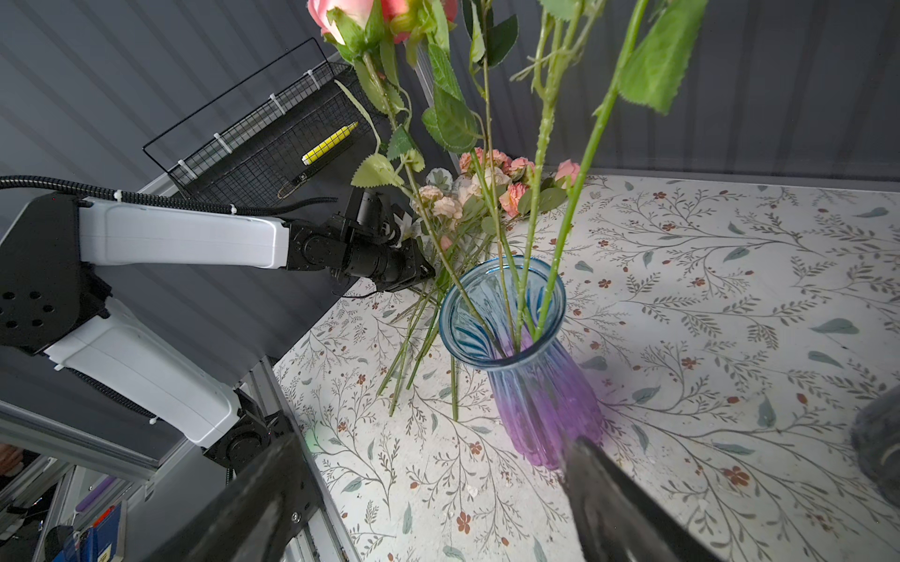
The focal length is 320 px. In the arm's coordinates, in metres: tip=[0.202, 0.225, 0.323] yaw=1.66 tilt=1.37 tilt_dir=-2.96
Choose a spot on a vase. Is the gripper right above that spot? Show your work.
Vase: pixel (548, 408)
Going straight down, the gripper lands: below the image
Gap right in the image ≈ 0.026 m
Gap up in the image ≈ 0.100 m
Image right, in the arm's axes = (cos(yaw), sin(yaw)) = (cos(1.66), sin(1.66)) = (-0.089, 0.996)
Image up, in the arm's axes = (-sin(yaw), cos(yaw)) = (-0.996, -0.089)
Move = gap right × image right + gap up × image up = 0.026 × (-0.089, 0.996) + 0.100 × (-0.996, -0.089) = (-0.102, 0.017) m
Target = tip + move = (0.202, 0.225) + (-0.102, 0.017) = (0.100, 0.242) m
Length of the move = √((-0.102)² + 0.017²) = 0.103 m
Lined up (within 0.02 m)? 0.103 ≥ 0.02, so no
